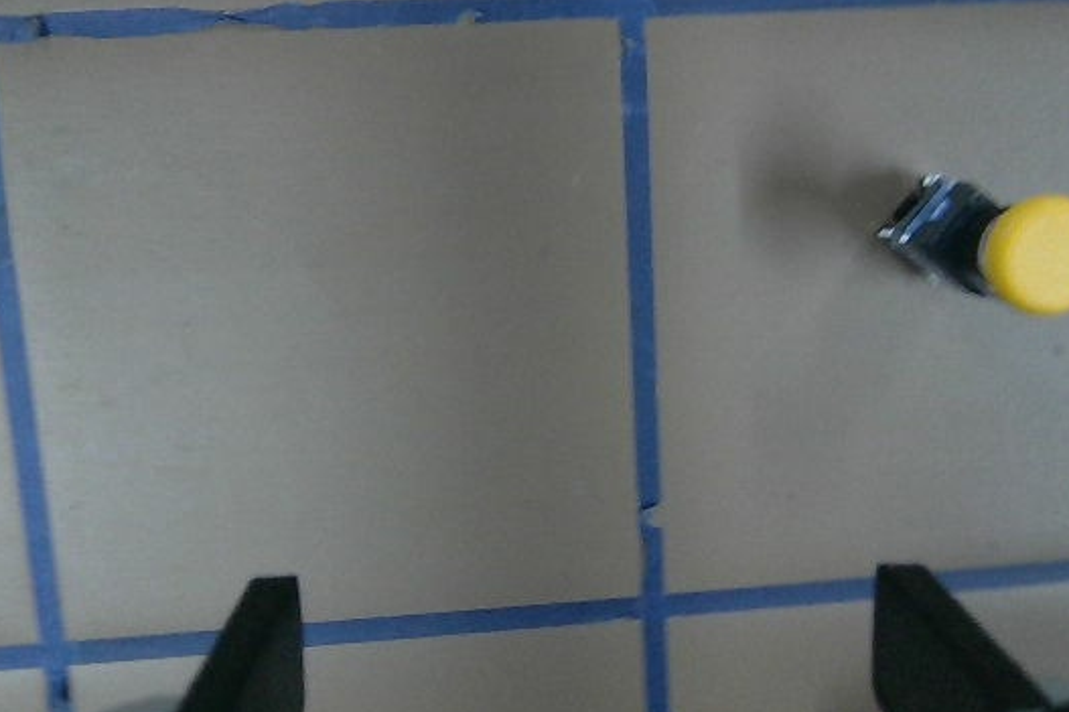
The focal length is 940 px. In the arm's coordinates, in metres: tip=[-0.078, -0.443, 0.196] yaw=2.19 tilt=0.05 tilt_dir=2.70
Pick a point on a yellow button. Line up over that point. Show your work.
Yellow button: at (1045, 246)
Going straight down, the gripper lands at: (519, 367)
Error right in the image: about 0.157 m
Error up in the image: about 0.049 m
Image right, in the arm's axes = (cos(yaw), sin(yaw)) = (cos(2.19), sin(2.19)) = (-0.580, 0.814)
Image up, in the arm's axes = (-sin(yaw), cos(yaw)) = (-0.814, -0.580)
Move = error right * image right + error up * image up = 0.157 * (-0.580, 0.814) + 0.049 * (-0.814, -0.580) = (-0.131, 0.099) m
New position = tip + move = (-0.078, -0.443) + (-0.131, 0.099) = (-0.209, -0.344) m
Length of the move = sqrt((-0.131)^2 + 0.099^2) = 0.164 m
Lined up to begin with (within 0.02 m)? 0.164 >= 0.02, so no
